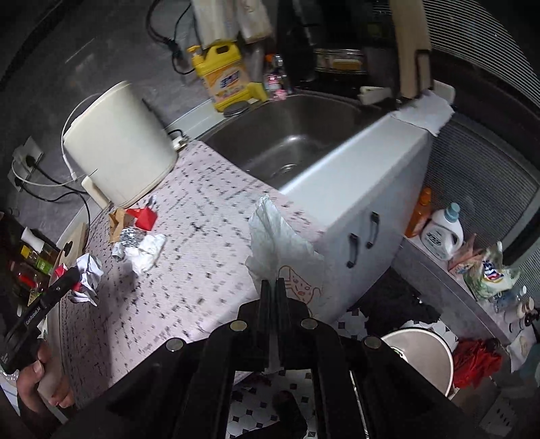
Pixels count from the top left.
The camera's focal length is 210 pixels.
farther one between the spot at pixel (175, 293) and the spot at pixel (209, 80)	the spot at pixel (209, 80)
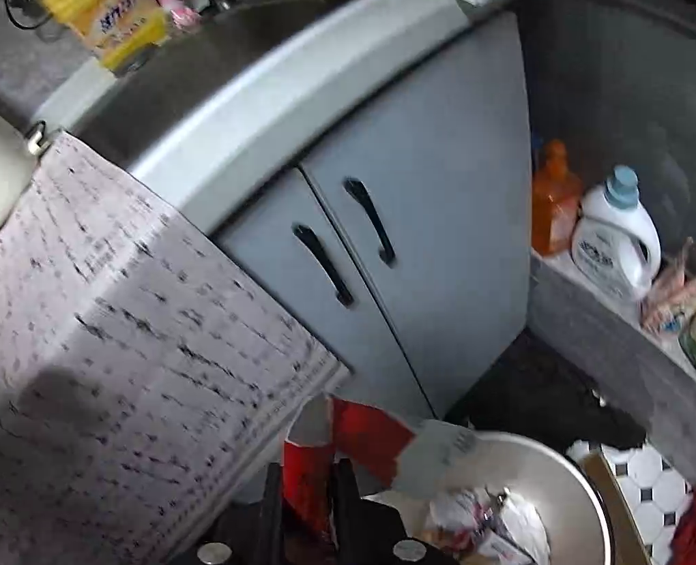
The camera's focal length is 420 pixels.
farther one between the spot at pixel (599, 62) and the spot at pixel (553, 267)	the spot at pixel (553, 267)
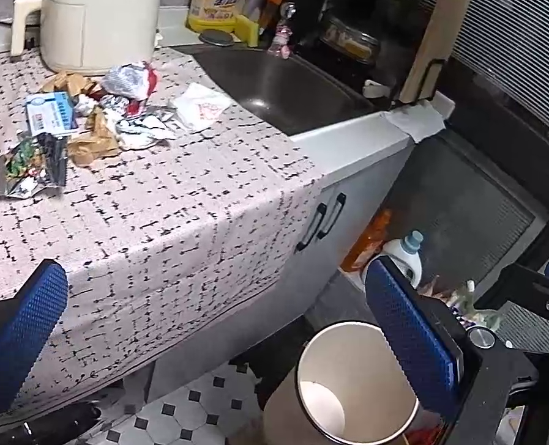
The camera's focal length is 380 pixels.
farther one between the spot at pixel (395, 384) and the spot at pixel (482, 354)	the spot at pixel (395, 384)
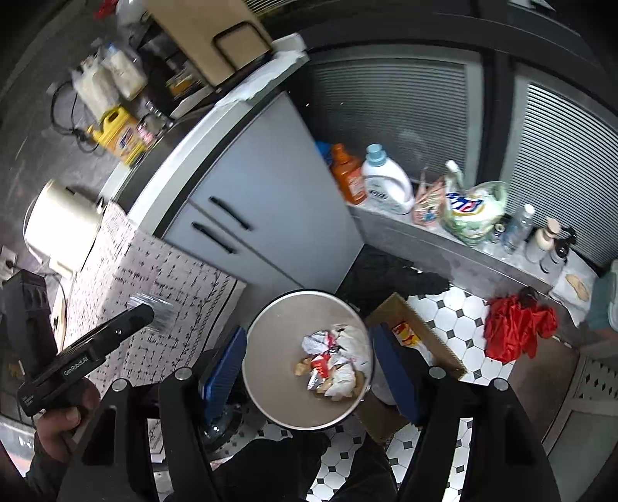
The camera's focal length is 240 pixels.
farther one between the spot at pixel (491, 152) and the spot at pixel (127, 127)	the spot at pixel (127, 127)
